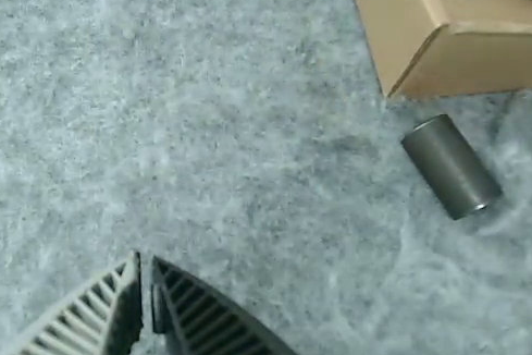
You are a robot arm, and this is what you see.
the bare sleeve located at x=453, y=167 measured length = 3.2 cm
